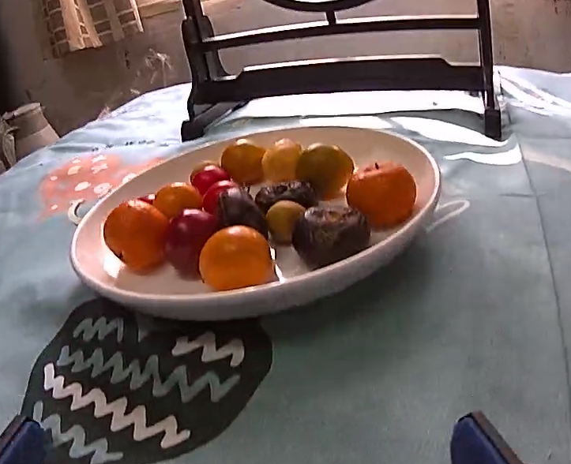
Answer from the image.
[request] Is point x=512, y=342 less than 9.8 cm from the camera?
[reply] no
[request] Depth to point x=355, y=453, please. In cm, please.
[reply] The range from the camera to point x=355, y=453 is 17.4 cm.
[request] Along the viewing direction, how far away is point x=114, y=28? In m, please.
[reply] Along the camera's viewing axis, point x=114, y=28 is 1.191 m out.
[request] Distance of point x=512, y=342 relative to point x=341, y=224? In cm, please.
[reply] Measured in 3D, the distance from point x=341, y=224 to point x=512, y=342 is 11.5 cm.
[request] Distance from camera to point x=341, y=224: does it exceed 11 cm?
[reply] yes
